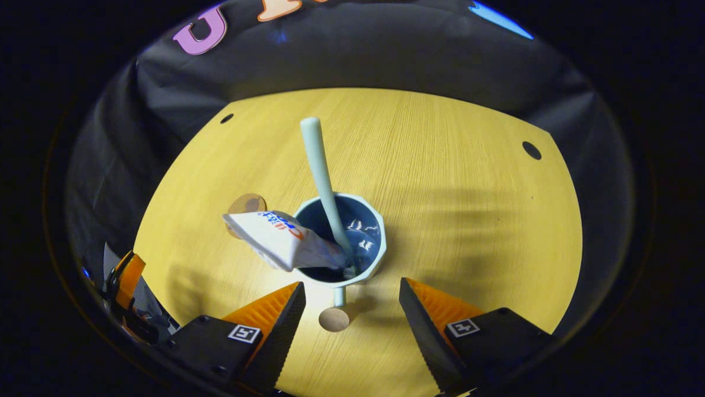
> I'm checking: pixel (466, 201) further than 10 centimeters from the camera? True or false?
true
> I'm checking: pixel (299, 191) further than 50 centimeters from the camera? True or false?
false
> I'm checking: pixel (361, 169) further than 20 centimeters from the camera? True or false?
true
